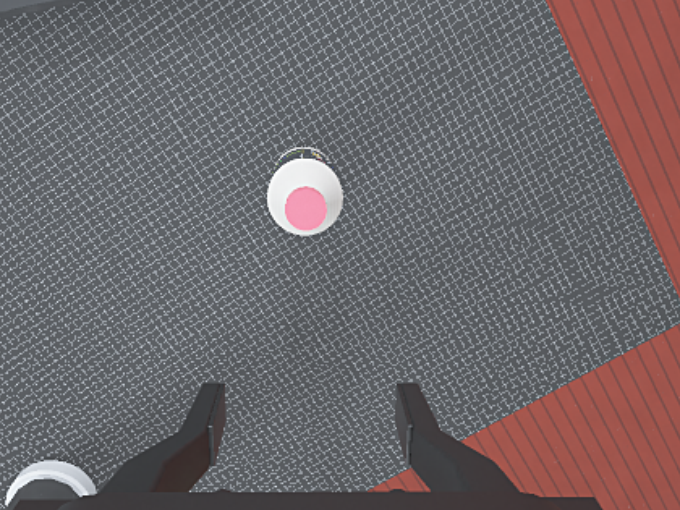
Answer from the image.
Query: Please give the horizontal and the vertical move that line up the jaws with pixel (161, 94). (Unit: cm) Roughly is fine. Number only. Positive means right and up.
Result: [-14, 8]
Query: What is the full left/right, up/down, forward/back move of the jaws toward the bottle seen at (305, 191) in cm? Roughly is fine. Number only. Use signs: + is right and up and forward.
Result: [0, 1, 26]
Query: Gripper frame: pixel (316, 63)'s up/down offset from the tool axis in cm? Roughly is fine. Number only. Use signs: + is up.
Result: 10
